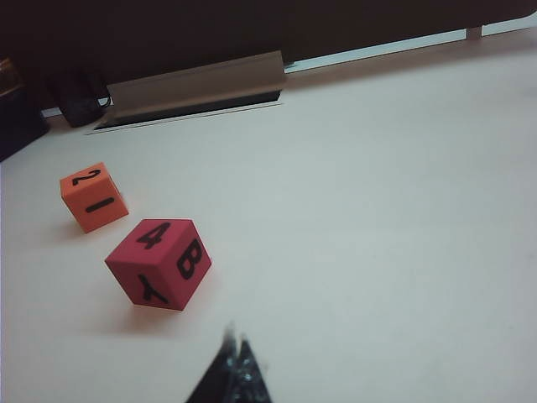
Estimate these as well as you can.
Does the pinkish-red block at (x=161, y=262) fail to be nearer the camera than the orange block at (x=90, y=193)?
no

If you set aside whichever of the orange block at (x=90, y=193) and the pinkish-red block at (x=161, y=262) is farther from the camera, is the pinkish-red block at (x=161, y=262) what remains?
yes

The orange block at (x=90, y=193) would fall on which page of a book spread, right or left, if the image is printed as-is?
left

